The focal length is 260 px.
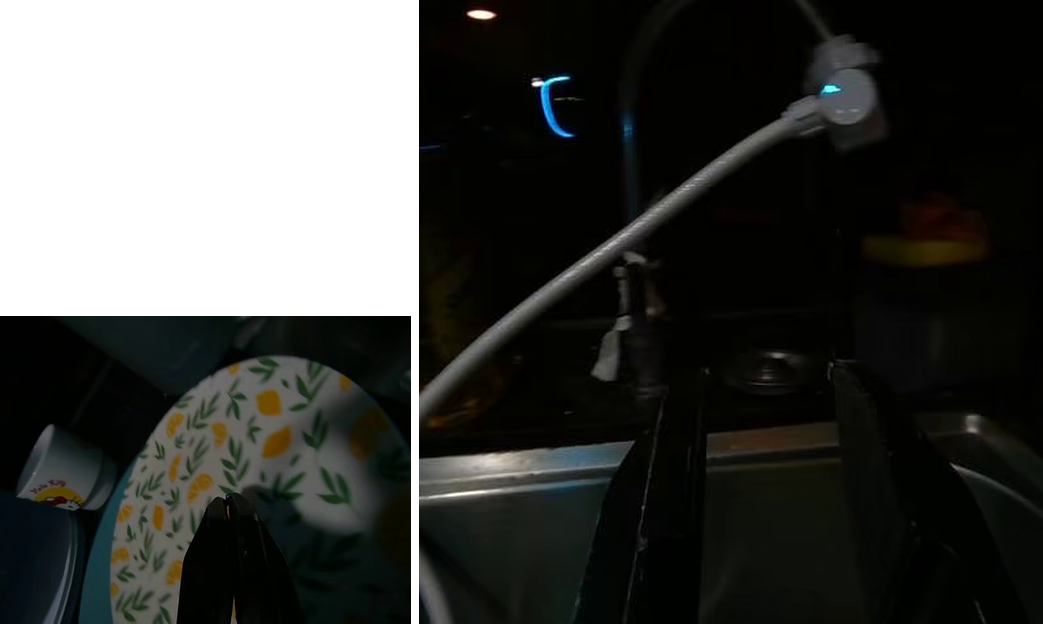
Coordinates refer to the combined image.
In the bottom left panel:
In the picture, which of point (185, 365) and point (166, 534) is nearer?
point (166, 534)

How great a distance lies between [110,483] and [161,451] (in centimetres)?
10.4

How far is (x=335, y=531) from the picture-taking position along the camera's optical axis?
89 mm

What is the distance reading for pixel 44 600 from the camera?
0.772 feet

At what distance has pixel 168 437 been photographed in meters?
0.181

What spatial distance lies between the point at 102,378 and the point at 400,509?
1.044 feet

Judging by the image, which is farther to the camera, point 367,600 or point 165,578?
point 165,578

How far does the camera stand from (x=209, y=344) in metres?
0.203

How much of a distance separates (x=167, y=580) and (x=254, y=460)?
0.080 metres

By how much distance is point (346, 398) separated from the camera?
0.325ft

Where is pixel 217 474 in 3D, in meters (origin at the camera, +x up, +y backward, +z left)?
(-0.003, -0.142, -0.006)

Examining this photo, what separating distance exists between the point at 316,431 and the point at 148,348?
14.5 centimetres

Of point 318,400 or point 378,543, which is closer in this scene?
point 378,543

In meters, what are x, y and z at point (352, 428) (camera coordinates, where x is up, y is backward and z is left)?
(0.015, -0.098, -0.055)

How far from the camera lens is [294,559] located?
9.7 centimetres

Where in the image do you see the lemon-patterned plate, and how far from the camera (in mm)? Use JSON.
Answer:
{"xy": [257, 463], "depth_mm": 125}

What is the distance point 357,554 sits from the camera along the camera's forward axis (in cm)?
8.4

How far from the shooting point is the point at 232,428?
14.2cm
